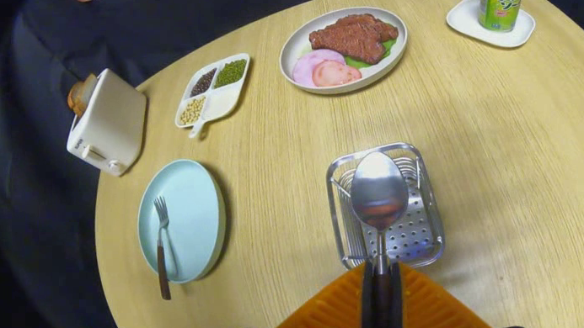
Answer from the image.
Please estimate how far the round wooden table at pixel [554, 162] lies from point [286, 224]. (in inches)

12.9

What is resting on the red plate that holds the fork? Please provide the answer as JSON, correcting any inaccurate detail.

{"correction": "The plate is pale blue, not red.", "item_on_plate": "fork"}

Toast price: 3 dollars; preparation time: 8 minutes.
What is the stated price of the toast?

The stated price of the toast is 3 dollars.

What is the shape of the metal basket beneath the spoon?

The metal basket is rectangular with rounded corners.

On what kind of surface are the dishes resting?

A light wooden tabletop

What is the distance between the camera and the spot at pixel [160, 250] (inches)?

14.9

what depth is the small white tray at pixel [463, 19] at
(in inches)

12.9

Depth estimate for point [549, 247], please. (in inches)

7.0

